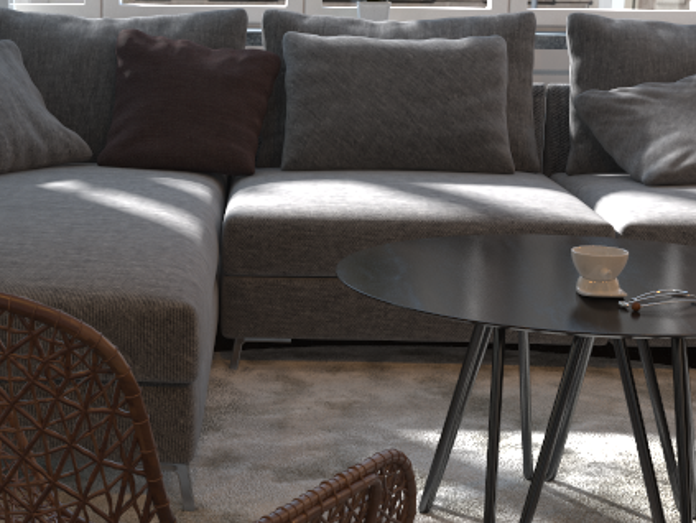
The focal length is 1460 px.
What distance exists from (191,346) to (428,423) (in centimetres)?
83

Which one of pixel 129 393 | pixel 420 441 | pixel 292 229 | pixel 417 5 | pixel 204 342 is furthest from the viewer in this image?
pixel 417 5

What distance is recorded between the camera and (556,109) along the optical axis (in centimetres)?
450

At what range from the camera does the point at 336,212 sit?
142 inches

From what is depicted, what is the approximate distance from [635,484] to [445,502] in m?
0.41

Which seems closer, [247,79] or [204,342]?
[204,342]

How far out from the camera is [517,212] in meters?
3.63

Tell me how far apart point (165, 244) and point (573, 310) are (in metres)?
1.01

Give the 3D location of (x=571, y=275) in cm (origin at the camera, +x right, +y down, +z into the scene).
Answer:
(39, 2, 258)

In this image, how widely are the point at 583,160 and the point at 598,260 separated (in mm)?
1990

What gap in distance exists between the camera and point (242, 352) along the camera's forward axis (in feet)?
12.5

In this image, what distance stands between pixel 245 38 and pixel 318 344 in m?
1.02

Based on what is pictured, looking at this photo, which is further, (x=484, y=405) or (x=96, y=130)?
(x=96, y=130)

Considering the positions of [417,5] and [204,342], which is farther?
[417,5]

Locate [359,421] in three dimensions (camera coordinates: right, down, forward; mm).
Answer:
(24, 356, 3244)

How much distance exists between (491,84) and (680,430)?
6.30 ft

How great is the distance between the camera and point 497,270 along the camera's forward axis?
8.55 ft

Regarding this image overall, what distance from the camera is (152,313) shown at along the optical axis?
8.45 feet

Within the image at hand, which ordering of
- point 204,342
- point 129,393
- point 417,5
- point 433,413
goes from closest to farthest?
point 129,393 < point 204,342 < point 433,413 < point 417,5

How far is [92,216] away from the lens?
3.27 m

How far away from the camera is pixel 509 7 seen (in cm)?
500

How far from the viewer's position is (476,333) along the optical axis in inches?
101

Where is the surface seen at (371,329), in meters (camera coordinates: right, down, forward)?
(0.05, 0.17, 3.61)
